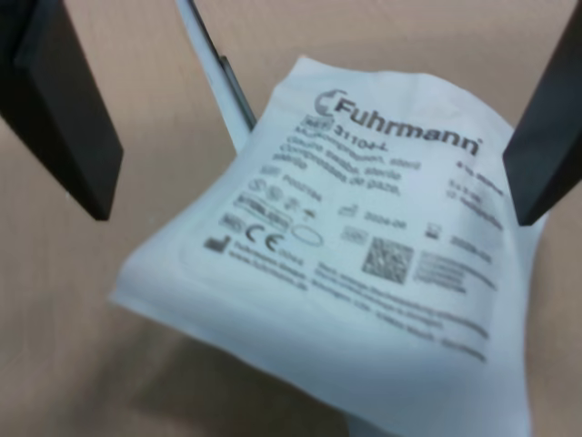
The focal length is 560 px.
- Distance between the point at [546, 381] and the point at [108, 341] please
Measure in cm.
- approx. 9.8 centimetres
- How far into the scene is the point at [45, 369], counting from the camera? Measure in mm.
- approx. 118 millimetres
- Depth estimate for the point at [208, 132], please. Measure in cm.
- approx. 17.4 centimetres
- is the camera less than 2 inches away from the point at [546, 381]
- no
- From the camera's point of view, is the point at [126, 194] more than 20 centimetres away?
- no
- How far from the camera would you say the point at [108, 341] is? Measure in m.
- approx. 0.123 metres
